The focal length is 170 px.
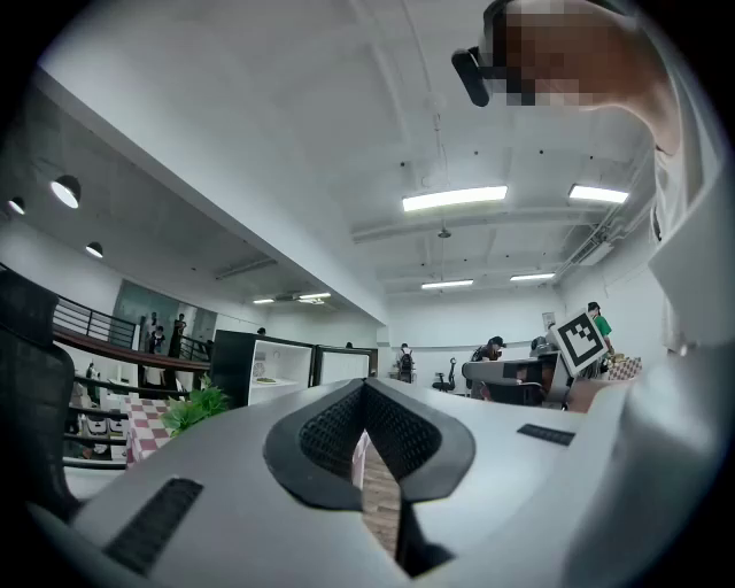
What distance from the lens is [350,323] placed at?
5.136 meters

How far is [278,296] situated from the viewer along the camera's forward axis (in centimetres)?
521.6

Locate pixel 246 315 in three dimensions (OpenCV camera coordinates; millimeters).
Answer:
(-3918, 697, 5121)

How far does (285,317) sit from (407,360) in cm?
415.7

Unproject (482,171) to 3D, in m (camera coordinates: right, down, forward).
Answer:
(1.717, -1.779, 1.909)

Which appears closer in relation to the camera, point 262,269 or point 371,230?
point 371,230

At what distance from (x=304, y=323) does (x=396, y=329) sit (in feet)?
9.676

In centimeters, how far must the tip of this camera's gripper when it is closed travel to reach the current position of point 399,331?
490.8

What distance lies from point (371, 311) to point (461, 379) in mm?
2939

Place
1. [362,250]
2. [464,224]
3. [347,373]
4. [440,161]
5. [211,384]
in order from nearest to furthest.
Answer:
[211,384] < [347,373] < [440,161] < [464,224] < [362,250]

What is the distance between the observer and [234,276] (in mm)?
4414

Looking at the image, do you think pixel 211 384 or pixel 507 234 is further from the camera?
pixel 507 234

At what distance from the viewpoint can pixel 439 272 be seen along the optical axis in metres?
4.179

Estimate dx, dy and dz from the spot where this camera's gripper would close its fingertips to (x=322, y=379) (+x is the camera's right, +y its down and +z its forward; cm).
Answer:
(-23.4, 40.7, 75.7)

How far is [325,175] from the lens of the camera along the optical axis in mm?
2222

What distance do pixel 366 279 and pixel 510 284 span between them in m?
3.938

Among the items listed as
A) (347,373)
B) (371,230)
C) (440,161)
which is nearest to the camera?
(347,373)

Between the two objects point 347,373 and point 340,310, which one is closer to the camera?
point 347,373

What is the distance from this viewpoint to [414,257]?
3840 millimetres

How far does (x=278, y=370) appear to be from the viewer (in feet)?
2.961

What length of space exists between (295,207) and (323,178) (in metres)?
0.834

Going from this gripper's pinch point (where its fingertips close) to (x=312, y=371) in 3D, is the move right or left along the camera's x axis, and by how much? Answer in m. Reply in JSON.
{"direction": "left", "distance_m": 0.286}

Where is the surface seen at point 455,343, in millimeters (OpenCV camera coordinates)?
(2426, 1323, 4218)

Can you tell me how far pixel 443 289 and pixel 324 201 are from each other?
378.4 centimetres

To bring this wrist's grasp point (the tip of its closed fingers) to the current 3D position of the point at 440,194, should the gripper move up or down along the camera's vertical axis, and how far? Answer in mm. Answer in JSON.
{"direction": "up", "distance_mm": 1095}

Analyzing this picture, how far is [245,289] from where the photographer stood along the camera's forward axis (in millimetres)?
5123

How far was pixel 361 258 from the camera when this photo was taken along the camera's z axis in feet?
11.732
